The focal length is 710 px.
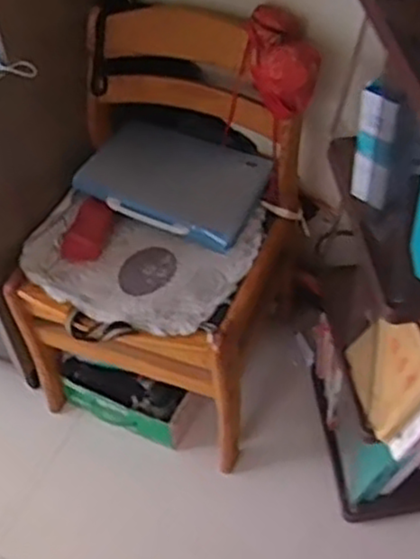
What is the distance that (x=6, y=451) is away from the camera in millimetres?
1590

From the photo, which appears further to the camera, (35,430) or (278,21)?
(35,430)

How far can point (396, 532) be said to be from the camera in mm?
1446

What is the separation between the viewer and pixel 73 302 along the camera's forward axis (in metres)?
1.298

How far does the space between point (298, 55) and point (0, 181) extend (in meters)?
0.554

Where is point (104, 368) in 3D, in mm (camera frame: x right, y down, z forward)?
(-217, 182, 1541)

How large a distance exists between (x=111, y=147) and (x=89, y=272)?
31.1 cm

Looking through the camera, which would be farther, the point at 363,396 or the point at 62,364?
the point at 62,364

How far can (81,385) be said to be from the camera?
1.570 m

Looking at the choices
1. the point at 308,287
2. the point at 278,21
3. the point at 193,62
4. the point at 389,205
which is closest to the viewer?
the point at 389,205

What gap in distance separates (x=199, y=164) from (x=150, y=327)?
1.359ft

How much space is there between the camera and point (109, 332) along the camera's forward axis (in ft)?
4.160

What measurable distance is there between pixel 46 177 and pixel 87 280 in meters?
0.211

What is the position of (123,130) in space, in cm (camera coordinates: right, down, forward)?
(-18.0, -31.0, 147.4)

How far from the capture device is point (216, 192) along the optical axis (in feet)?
5.037

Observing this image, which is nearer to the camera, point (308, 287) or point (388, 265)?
point (388, 265)

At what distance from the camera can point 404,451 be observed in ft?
3.645

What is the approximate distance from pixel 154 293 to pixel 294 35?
1.700 feet

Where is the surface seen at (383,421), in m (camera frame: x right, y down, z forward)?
(0.275, 0.224, 1.136)

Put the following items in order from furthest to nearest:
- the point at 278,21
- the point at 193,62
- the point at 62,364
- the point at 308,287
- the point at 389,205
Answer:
the point at 308,287, the point at 62,364, the point at 193,62, the point at 278,21, the point at 389,205

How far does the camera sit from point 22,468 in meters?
1.578

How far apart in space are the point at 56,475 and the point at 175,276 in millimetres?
558

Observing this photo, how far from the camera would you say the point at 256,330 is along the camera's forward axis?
69.15 inches
